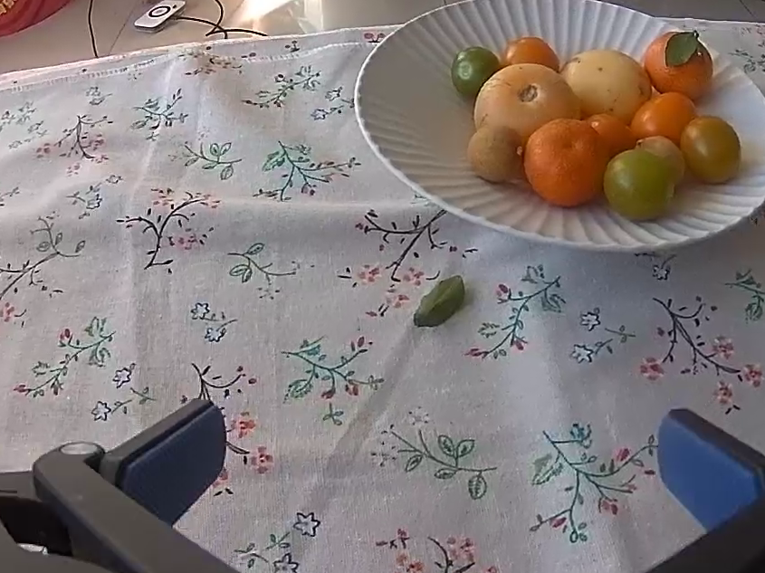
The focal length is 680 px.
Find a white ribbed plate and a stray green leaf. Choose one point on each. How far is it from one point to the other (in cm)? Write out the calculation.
White ribbed plate: at (415, 119), depth ≈ 31.9 cm
Stray green leaf: at (444, 300), depth ≈ 28.6 cm
Difference in the image plane ≈ 8.5 cm
Depth difference = 31.9 - 28.6 = 3.3 cm
Straight-line distance = sqrt(difference in the image plane^2 + depth difference^2) = sqrt(8.5^2 + 3.3^2) = 9.1 cm
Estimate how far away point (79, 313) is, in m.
0.28
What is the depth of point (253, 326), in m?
0.28
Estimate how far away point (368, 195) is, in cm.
33.1
